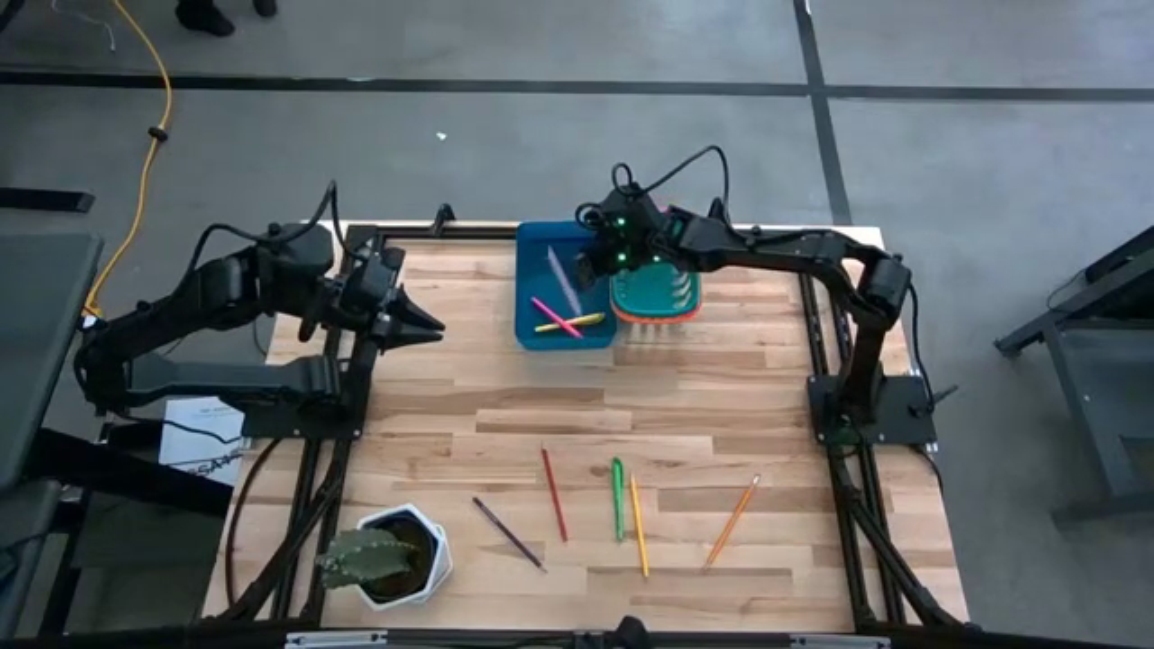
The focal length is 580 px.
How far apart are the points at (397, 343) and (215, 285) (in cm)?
20.9
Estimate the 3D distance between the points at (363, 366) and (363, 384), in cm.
3.9
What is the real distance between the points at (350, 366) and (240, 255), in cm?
18.0
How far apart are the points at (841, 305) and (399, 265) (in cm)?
56.2
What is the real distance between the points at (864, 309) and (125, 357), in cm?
88.2
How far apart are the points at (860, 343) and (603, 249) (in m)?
0.40
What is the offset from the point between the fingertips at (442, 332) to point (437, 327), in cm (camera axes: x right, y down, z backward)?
-0.7, -0.7, 0.2
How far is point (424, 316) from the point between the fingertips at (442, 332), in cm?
3.2
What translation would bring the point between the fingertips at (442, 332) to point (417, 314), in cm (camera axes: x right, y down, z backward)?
-2.9, -2.3, 1.6
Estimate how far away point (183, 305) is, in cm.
64.0
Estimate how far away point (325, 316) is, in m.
0.69
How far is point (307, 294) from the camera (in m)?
0.67
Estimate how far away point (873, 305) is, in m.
0.69
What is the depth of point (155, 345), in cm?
66.7
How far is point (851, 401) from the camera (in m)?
0.91
